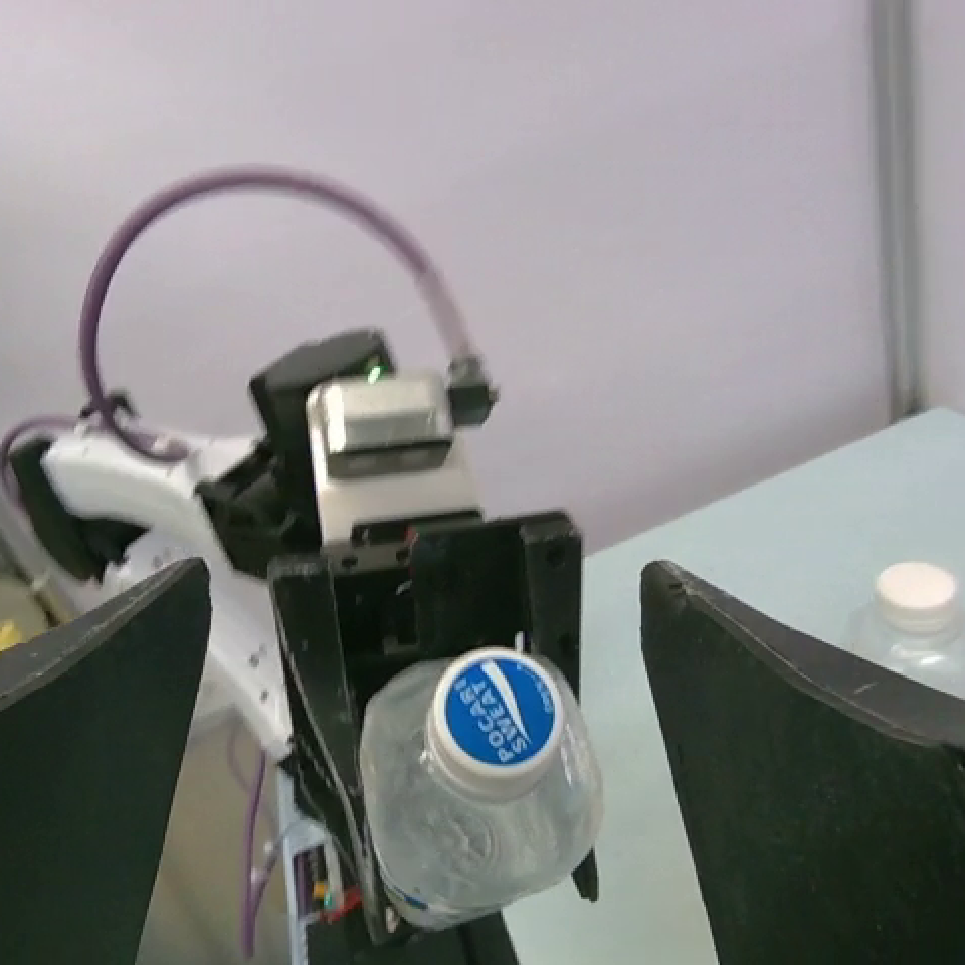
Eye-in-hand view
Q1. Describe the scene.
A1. A white and black robot arm with a looping purple cable holds a clear plastic bottle in its black gripper. Two dark gripper fingers frame the view on either side. A pale blue table with another white-capped bottle is on the right, in front of a plain light wall.

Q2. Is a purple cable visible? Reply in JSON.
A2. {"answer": "yes"}

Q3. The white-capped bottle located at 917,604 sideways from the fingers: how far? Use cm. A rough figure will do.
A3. right: 26

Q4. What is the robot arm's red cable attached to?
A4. The large looping cable is purple, not red.

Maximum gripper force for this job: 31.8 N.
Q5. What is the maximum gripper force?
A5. The maximum gripper force is 31.8 N.

